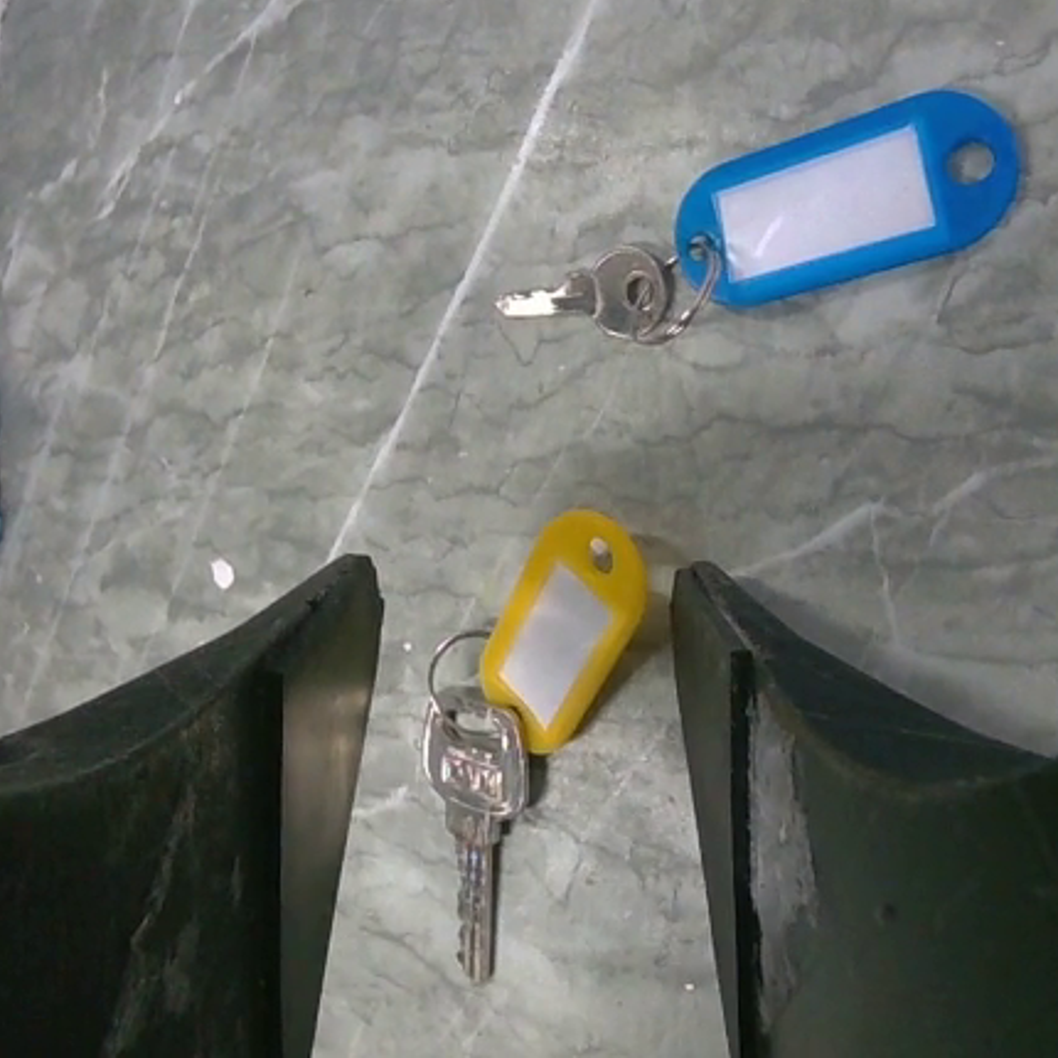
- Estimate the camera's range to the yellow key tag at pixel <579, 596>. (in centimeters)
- Maybe 15.4 cm.
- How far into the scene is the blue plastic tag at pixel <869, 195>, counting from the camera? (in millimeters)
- Roughly 135 mm from the viewpoint.
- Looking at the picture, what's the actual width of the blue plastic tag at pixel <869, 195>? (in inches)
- Close to 0.9 in.
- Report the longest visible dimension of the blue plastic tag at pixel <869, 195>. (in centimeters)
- around 4.9 cm
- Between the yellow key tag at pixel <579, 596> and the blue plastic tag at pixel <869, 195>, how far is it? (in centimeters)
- Around 7.4 cm.
